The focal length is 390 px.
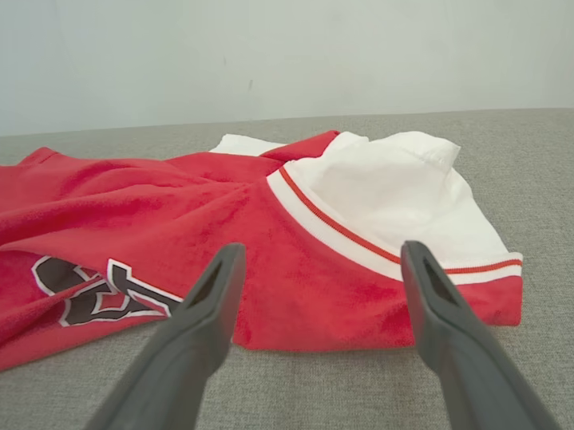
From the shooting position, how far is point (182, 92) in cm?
66.1

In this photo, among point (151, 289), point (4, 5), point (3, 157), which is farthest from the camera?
point (4, 5)

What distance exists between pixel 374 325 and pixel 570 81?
0.60m

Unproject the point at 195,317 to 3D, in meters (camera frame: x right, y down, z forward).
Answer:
(-0.019, 0.022, 0.086)

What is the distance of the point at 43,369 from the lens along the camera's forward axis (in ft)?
0.71

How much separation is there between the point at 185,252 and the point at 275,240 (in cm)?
4.6

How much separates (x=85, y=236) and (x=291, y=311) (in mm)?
125

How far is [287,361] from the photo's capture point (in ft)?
0.64

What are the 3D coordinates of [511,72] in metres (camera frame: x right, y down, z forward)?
(0.334, -0.215, 0.560)

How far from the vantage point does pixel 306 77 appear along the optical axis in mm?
617

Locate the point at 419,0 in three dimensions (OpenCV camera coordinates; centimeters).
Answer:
(18.3, -29.5, 53.8)

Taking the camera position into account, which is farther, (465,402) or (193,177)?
(193,177)

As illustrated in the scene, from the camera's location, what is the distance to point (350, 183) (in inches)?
7.90

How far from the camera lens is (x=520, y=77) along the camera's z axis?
56.2cm

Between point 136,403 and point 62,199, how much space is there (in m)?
0.22

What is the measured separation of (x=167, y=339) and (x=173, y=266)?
0.13 meters

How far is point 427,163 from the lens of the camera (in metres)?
0.20

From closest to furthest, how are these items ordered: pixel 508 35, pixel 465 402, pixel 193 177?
pixel 465 402 → pixel 193 177 → pixel 508 35

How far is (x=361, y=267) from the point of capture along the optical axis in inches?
7.32

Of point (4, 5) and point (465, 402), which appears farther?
point (4, 5)

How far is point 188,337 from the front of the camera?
8.1 cm

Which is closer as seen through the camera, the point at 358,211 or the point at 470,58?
the point at 358,211

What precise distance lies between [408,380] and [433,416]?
0.02 m
